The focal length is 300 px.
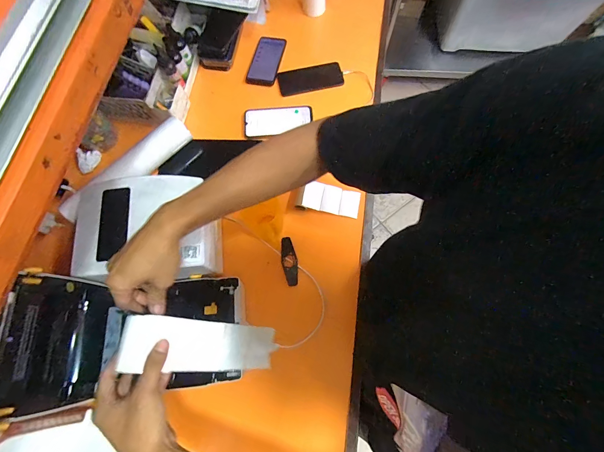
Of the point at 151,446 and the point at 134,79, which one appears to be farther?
the point at 134,79

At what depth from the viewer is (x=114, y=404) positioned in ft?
1.11

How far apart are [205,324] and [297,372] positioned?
0.28 meters

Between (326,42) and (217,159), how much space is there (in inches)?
23.40

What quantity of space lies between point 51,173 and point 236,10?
63.4 centimetres

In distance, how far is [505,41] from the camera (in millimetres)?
1569

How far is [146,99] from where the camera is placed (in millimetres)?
666

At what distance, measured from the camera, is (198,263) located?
1.645 feet

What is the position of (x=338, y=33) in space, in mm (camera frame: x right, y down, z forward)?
(120, -630, 966)

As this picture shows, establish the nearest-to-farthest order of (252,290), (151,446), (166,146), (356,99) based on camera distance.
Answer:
(151,446) → (252,290) → (166,146) → (356,99)

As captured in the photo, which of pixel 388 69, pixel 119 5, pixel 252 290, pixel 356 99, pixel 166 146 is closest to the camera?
pixel 119 5

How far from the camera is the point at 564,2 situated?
4.642 feet

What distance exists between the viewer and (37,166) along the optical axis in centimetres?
27.1

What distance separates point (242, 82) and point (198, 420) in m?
0.77

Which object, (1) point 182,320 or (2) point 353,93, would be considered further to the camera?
(2) point 353,93

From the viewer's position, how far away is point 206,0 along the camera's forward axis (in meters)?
0.68

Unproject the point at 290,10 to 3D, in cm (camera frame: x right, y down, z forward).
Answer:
(-3.4, -65.2, 89.1)

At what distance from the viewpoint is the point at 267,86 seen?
76.2 cm

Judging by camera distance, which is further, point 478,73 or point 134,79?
point 478,73

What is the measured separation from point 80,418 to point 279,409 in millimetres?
329

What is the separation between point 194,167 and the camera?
722mm

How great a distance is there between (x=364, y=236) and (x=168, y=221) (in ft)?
1.35

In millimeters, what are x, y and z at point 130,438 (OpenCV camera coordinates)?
(-181, 224, 311)
